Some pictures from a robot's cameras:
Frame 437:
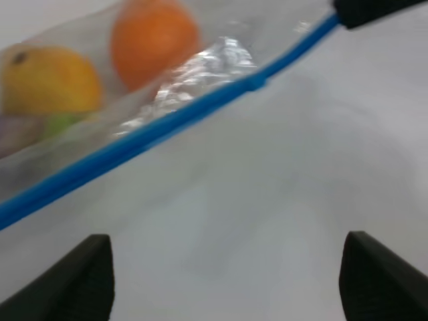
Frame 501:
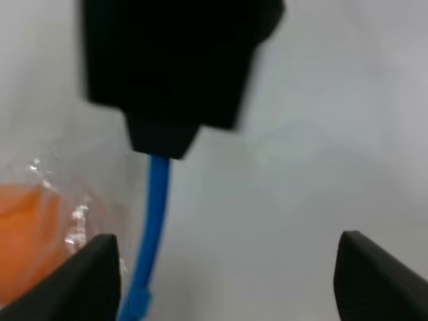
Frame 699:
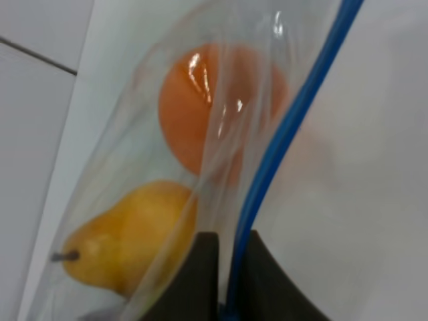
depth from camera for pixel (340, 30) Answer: roughly 240 millimeters
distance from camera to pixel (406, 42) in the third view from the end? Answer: roughly 391 millimeters
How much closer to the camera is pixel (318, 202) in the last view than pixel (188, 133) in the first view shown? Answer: 119 millimeters
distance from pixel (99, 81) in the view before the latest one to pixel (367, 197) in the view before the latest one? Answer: roughly 163 millimeters
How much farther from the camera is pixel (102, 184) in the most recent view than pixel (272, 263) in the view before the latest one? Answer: 124 millimeters
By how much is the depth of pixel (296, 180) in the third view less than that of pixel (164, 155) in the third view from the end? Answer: 92 millimeters
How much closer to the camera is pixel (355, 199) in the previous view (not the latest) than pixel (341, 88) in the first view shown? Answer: 139 millimeters
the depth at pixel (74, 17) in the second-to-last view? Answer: roughly 377 millimeters
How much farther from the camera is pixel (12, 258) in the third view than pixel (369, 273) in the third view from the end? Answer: 261 millimeters
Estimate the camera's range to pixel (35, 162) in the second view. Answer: roughly 338 millimeters
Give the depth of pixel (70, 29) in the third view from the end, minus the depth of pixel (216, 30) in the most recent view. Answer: 100 millimeters
